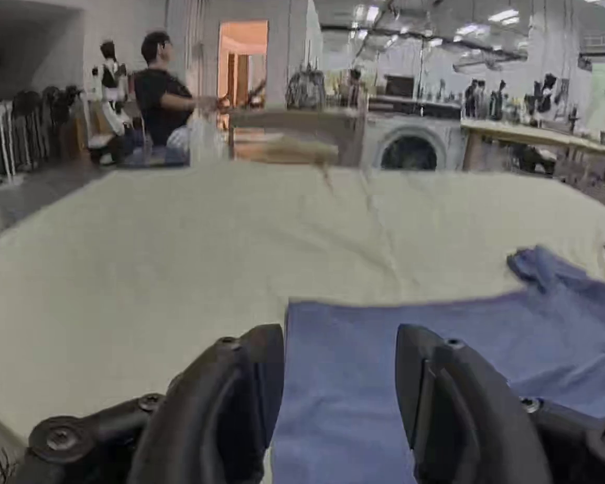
Query: need distance point (228, 149) to point (270, 2)
Give it in metres. Round it. Just the number.
Result: 5.5
Query: need distance point (219, 147) to point (341, 370)
Give it in metres. Round it. Just the number.
Result: 1.7
Query: need distance point (573, 81) to point (98, 39)
Give it in metres. Round it. Just the number.
Result: 9.6
Query: Compute the depth of point (573, 81) in camera coordinates. Give it in metres. Round it. Just the number.
Result: 4.1
Query: How far does point (98, 39) lie from the point of view of this shot in metres? Round it. Just the number.
Result: 3.4
Query: Estimate depth: point (270, 2). Give it in metres. Round it. Just the number.
Result: 5.0
Query: Of the two, point (219, 147) and point (323, 207), which one is farther back?
Result: point (219, 147)
Query: How far back from the lens is point (341, 370) in metres? Round it. Just the number.
Result: 0.4
